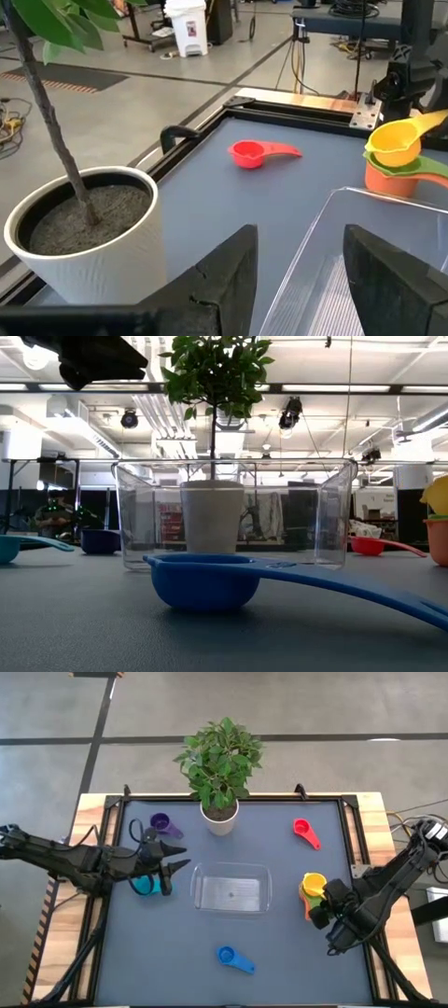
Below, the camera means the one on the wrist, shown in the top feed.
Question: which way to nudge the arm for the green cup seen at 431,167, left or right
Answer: Right.

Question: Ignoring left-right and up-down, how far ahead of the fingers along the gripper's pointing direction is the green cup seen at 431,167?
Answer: Something like 36.4 centimetres.

